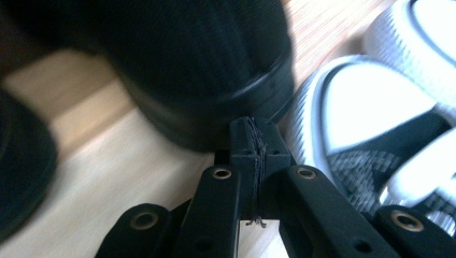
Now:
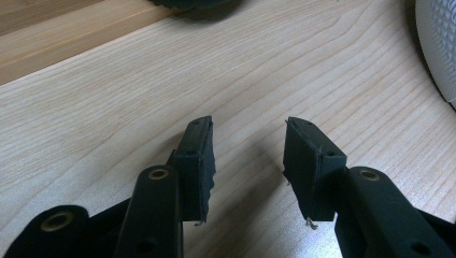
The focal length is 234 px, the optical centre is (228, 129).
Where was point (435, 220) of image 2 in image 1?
on the gripper
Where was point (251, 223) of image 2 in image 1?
out of view
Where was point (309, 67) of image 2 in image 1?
hidden
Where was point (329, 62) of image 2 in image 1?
hidden
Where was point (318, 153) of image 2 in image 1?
on the gripper
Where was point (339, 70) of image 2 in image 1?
hidden
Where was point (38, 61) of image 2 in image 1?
out of view
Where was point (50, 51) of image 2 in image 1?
out of view
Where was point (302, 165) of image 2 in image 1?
on the gripper
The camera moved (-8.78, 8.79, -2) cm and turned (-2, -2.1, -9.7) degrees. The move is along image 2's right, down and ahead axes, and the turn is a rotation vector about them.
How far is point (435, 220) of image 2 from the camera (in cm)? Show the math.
Same point in image 1: it moves with the camera, so can't triangulate
Depth ≈ 5.9 cm
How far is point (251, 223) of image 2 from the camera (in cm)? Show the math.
Same point in image 1: out of view, so can't triangulate
Depth ≈ 10.2 cm
